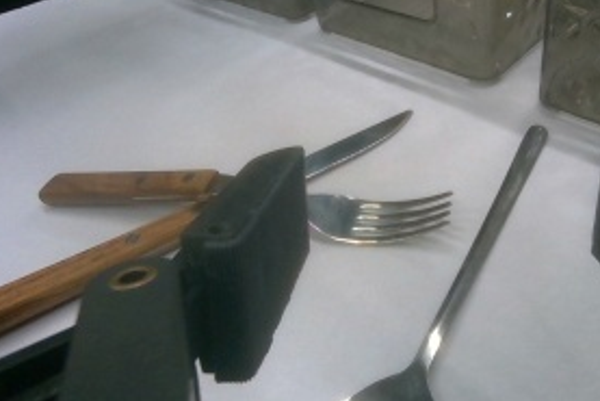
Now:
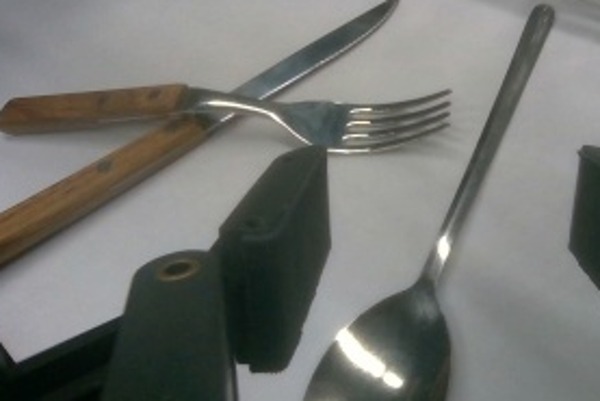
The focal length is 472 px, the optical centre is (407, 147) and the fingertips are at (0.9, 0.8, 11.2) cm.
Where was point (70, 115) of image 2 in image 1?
[108, 191]
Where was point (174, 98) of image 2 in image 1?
[205, 182]
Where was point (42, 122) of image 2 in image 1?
[82, 195]
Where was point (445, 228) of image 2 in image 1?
[439, 319]
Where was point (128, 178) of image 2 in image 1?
[154, 250]
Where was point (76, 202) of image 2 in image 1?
[102, 269]
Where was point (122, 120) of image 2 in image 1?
[155, 198]
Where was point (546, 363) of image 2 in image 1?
out of view
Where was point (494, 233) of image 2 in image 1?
[486, 325]
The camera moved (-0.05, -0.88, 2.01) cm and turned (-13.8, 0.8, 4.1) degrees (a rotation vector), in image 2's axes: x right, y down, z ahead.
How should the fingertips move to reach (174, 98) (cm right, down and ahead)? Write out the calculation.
Same point in image 1: (205, 182)
Lens distortion: small
With the camera's turn undone = (205, 182) rotated by (13.8, -0.8, -4.1) degrees = (195, 82)
Parallax in x = 195 - 174 = 21 px
Pixels from centre = 195 - 407 = -212 px
Depth = (focal length · move right - pixels from centre · move ahead) / parallax = (472 · (-0.05) - (-212) · 2.01) / 21 = (-23.6 - (-426.12)) / 21 = 402.52 / 21 = 19.2 cm
Right of the camera = (x - centre x) · depth / focal length = (174 - 407) · 19.2 / 472 = -9.5 cm
Down from the camera = (y - centre y) · depth / focal length = (98 - 147) · 19.2 / 472 = -2.0 cm
From the fingertips = (right, down, depth) - fingertips = (-9.5, -2.0, 19.2) - (0.9, 0.8, 11.2) = (-10.4, -2.8, 8.0) cm
If I closed now, would that point be between the fingertips? no
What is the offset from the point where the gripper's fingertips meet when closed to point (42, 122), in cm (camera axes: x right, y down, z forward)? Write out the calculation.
Same point in image 1: (82, 195)
Lens distortion: small
With the camera's turn undone = (82, 195) rotated by (13.8, -0.8, -4.1) degrees = (73, 104)
Parallax in x = 73 - 42 = 31 px
Pixels from centre = 73 - 407 = -334 px
Depth = (focal length · move right - pixels from centre · move ahead) / parallax = (472 · (-0.05) - (-334) · 2.01) / 31 = (-23.6 - (-671.34)) / 31 = 647.74 / 31 = 20.9 cm
Right of the camera ≈ -16.4 cm
Down from the camera ≈ -1.1 cm
From the fingertips = (right, down, depth) - fingertips = (-16.4, -1.1, 20.9) - (0.9, 0.8, 11.2) = (-17.3, -1.9, 9.7) cm
If I closed now, would that point be between the fingertips? no
